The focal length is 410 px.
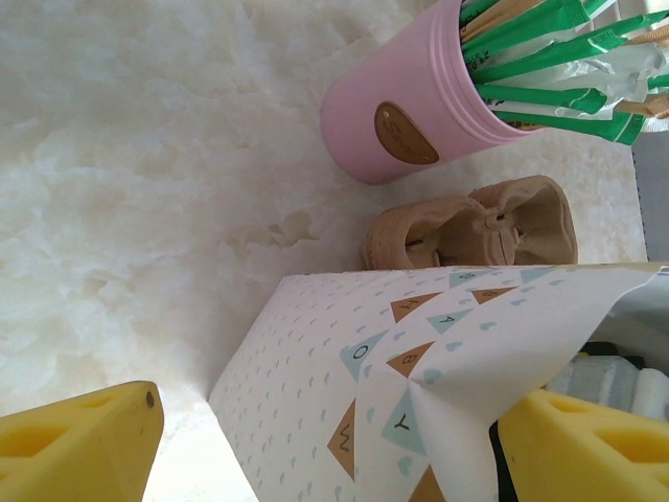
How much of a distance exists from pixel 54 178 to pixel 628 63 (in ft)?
1.065

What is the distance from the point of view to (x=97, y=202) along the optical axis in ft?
0.892

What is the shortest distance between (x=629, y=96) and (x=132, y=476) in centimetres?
24.3

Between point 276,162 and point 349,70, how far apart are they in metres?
0.099

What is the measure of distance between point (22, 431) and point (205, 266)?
0.237 metres

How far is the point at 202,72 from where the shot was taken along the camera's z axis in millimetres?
310

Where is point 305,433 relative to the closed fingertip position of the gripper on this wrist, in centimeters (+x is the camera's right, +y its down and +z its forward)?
(-0.8, 2.4, 4.0)

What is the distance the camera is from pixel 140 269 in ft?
0.925

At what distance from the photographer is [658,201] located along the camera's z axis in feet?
2.167

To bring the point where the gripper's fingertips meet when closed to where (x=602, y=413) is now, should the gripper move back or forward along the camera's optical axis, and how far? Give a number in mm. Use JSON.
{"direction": "back", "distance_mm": 18}

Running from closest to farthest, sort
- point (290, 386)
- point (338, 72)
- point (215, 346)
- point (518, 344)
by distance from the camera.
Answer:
point (518, 344), point (290, 386), point (215, 346), point (338, 72)

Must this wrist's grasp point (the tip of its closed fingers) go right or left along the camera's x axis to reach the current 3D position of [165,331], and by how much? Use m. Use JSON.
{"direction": "left", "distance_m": 0.114}

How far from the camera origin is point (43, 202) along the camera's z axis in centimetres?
25.7

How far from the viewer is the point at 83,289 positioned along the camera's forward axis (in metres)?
0.265

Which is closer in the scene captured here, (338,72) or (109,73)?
(109,73)

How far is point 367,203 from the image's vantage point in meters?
0.378

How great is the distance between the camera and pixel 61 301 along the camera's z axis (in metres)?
0.258

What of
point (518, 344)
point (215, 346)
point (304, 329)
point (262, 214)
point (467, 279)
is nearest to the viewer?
point (518, 344)

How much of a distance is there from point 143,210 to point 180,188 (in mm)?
30

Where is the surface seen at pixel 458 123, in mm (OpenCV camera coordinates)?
(80, -80, 251)

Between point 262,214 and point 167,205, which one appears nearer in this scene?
point 167,205

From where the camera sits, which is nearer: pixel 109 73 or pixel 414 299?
pixel 414 299

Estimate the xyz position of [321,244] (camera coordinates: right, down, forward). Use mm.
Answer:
(-5, -9, 352)

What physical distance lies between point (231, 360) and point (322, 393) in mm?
179

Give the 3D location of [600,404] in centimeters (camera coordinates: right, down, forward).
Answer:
(8.5, 4.7, 12.7)

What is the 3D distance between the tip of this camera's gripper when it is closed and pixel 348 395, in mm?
26

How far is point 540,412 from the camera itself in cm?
7.8
